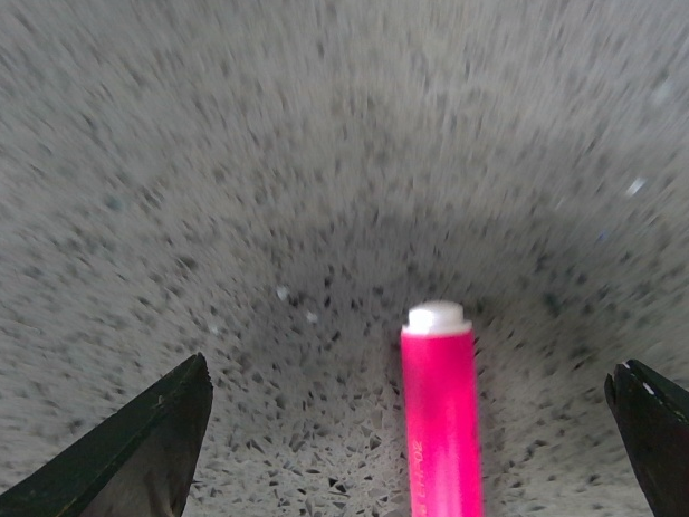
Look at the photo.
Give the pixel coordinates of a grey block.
grey block not found

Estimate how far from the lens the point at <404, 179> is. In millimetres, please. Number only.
119

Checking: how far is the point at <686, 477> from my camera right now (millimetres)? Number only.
74

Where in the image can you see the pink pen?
<441, 424>

